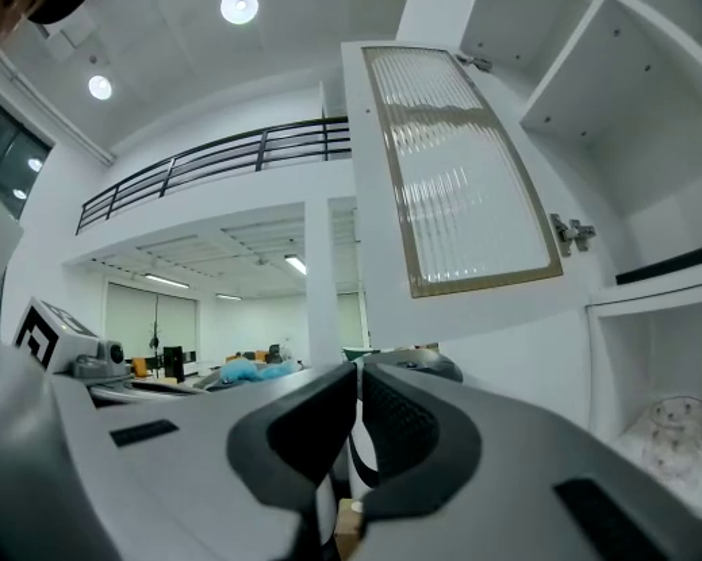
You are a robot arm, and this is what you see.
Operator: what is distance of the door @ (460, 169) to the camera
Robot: 0.224 m
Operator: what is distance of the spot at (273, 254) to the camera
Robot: 3.325 m
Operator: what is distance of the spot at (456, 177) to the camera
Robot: 0.222 m
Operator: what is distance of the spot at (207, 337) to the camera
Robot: 5.482 m
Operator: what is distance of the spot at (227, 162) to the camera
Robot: 2.148 m
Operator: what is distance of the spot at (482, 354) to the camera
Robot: 0.842 m
